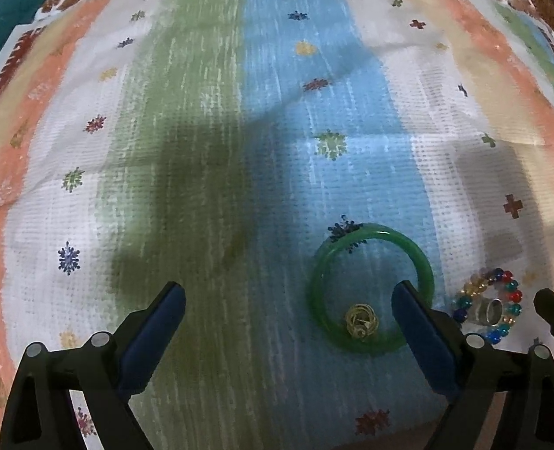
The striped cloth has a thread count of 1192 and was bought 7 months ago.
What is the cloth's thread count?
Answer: 1192
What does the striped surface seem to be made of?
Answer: woven fabric
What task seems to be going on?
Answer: picking up a green band
How far is the striped cloth seen at column 196, row 118 from me, looking through this camera? A rough figure will do.
Answer: roughly 18 cm
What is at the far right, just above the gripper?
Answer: a multicoloured beaded ring
